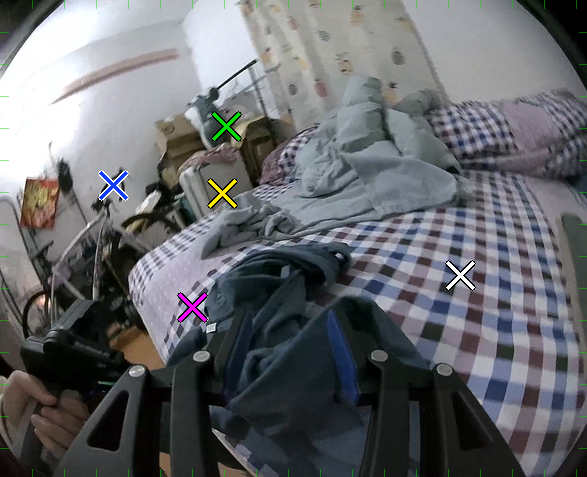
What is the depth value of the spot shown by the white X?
About 273 mm
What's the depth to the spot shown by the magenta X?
About 404 mm
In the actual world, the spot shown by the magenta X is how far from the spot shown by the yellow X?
About 1179 mm
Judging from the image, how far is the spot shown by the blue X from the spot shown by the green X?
About 1102 mm
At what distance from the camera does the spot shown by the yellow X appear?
About 1461 mm
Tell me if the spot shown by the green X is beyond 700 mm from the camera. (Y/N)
Y
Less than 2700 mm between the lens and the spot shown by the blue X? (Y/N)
Y
